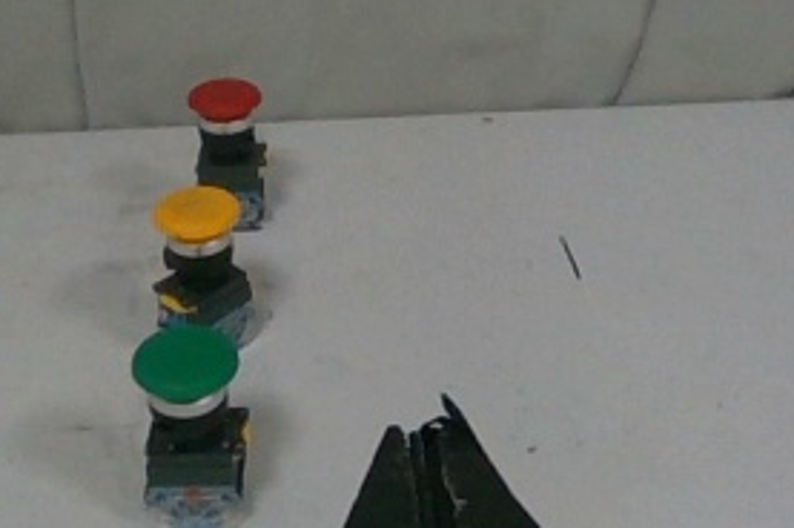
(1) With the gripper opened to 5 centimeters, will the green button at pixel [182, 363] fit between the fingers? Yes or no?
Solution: Yes.
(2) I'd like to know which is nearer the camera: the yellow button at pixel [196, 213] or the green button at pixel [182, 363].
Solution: The green button.
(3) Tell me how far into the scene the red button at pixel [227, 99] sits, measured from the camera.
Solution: 58.4 centimeters.
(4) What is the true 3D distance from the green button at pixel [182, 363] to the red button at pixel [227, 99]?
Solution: 21.1 centimeters.
